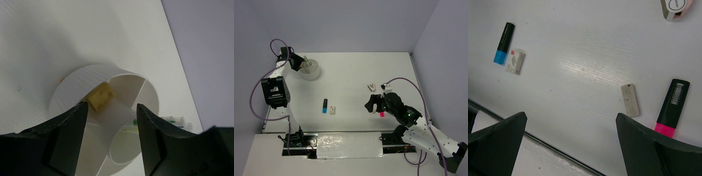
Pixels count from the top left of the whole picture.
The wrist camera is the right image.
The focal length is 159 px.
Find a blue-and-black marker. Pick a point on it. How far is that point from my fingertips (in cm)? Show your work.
Where the fingertips would meet: pixel (570, 116), depth ≈ 14.9 cm
Blue-and-black marker: pixel (503, 42), depth ≈ 38.8 cm
Ahead = object depth − fingertip depth = 38.8 − 14.9 = 23.9 cm
Right of the fingertips ≈ -17.4 cm
Down from the fingertips ≈ -15.0 cm
Distance = √(ahead² + right² + down²) = √(23.9² + (-17.4)² + (-15.0)²) = 33.2 cm
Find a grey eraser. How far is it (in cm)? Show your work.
Position in the image: (629, 100)
Edge pixels: (626, 84), (633, 116)
Apparent size = √((633 − 626)² + (116 − 84)²) = 33 px
Real size ≈ 5.5 cm
Depth = focal length × real size ÷ apparent size = 159 × 5.5 ÷ 33 = 26.5 cm
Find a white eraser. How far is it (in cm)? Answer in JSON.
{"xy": [515, 61], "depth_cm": 36.7}
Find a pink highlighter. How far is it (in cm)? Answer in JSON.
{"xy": [672, 107], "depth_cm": 23.5}
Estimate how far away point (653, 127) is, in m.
0.256
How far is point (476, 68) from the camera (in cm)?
44.8
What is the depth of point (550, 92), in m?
0.342
